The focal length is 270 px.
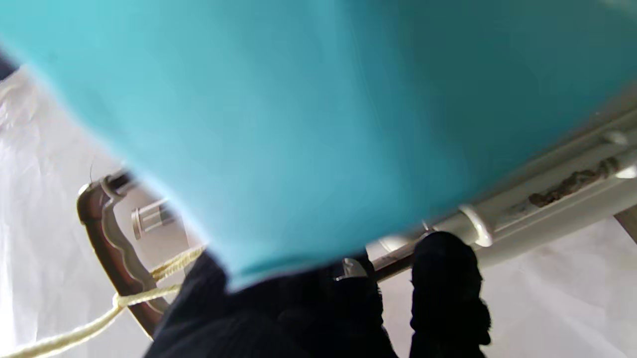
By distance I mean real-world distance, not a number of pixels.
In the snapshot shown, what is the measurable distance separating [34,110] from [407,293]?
2.778 ft

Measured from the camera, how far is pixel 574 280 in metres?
0.322

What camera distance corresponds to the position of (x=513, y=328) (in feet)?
1.073

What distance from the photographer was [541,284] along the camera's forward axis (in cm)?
33.1

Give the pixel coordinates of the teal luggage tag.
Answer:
(318,125)

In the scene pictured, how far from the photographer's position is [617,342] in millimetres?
296

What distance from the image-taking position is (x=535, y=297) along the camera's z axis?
32.9cm

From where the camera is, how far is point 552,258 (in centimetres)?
33.4

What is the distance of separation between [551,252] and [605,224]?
7.0 centimetres

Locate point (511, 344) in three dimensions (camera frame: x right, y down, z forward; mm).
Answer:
(244, 183, 323)

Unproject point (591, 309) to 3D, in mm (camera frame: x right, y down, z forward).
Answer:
(332, 136, 311)

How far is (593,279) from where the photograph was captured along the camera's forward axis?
12.47 inches

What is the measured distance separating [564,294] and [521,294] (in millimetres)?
46

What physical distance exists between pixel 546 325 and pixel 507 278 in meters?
0.063

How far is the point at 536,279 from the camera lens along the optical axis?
13.14 inches
